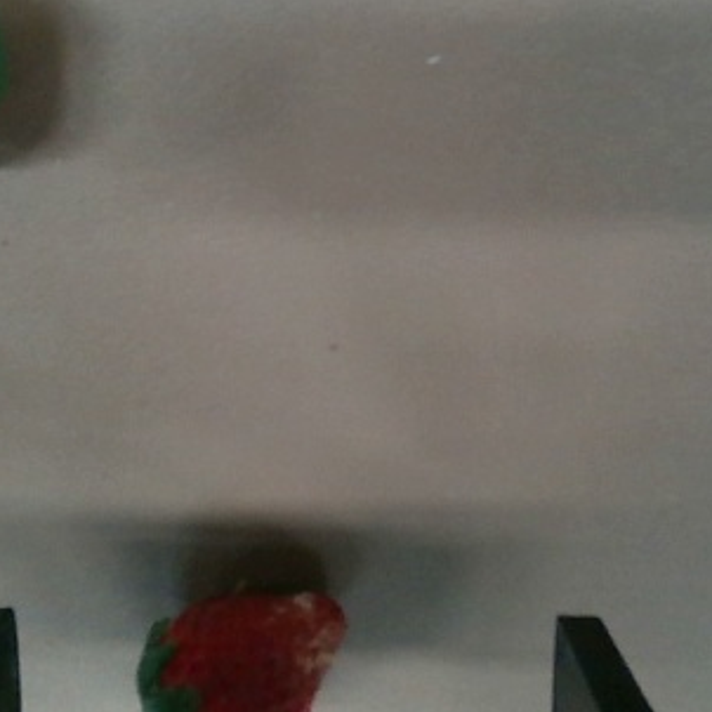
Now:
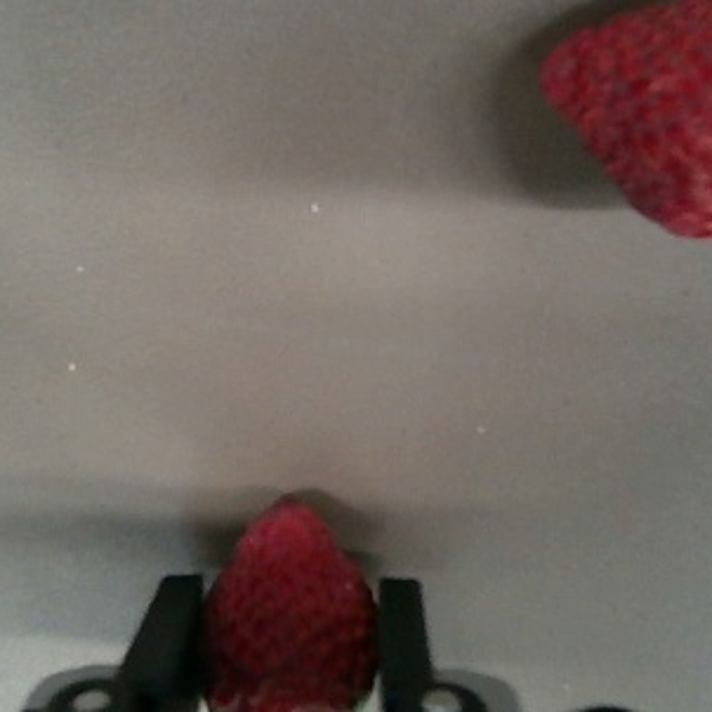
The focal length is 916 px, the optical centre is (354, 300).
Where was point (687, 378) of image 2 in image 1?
[33, 327]
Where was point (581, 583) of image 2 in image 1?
[18, 539]
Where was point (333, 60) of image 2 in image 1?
out of view
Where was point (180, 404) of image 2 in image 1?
out of view
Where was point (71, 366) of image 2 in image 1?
out of view
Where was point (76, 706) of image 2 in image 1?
on the gripper
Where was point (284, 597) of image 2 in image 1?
out of view
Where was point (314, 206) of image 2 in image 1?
out of view
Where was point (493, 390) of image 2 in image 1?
out of view
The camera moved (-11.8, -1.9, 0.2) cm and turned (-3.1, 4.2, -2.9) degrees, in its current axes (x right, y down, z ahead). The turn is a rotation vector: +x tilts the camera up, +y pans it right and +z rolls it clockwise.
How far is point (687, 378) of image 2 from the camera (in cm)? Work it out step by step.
In image 1: (33, 327)
Lens distortion: small
With the camera's turn undone = (33, 327) rotated by (3.1, -4.2, 2.9) degrees = (-44, 259)
Shift in x = -44 - 687 = -731 px
Pixels from centre = -44 - 354 = -398 px
Depth = (focal length * move right - pixels from centre * move ahead) / shift = (916 * (-11.8) - (-398) * 0.2) / (-731) = (-10808.8 - (-79.6)) / (-731) = -10729.2 / (-731) = 14.7 cm
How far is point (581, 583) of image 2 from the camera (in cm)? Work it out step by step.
In image 1: (18, 539)
Lens distortion: small
With the camera's turn undone = (18, 539) rotated by (3.1, -4.2, 2.9) degrees = (-67, 474)
Shift in x = -67 - 581 = -648 px
Pixels from centre = -67 - 354 = -421 px
Depth = (focal length * move right - pixels from centre * move ahead) / shift = (916 * (-11.8) - (-421) * 0.2) / (-648) = (-10808.8 - (-84.2)) / (-648) = -10724.6 / (-648) = 16.6 cm
